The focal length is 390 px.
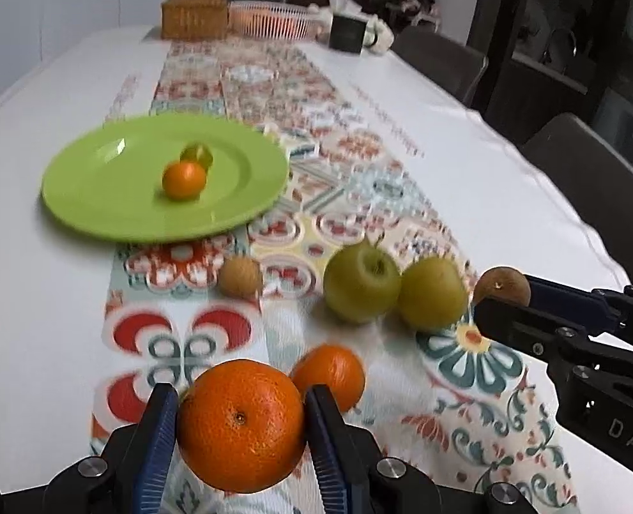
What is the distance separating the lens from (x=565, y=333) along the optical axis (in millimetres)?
127

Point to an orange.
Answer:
(241, 425)

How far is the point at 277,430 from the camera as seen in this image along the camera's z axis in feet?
0.315

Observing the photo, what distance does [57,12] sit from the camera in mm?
1329

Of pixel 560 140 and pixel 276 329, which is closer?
pixel 276 329

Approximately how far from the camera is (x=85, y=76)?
55.1 centimetres

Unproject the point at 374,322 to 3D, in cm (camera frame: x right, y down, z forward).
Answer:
(3.9, 4.3, 25.7)

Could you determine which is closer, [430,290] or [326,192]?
[430,290]

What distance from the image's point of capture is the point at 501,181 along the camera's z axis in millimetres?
491

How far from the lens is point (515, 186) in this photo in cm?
49.4

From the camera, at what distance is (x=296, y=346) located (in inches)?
9.04

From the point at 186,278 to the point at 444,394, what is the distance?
0.184m

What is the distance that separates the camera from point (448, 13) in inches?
70.99

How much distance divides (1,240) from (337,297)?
0.867ft

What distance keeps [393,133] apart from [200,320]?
39.6cm

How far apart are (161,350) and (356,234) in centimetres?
18.3

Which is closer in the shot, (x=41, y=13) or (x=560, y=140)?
(x=560, y=140)

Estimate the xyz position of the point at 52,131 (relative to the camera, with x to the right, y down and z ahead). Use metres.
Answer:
(-0.313, -0.165, 0.384)
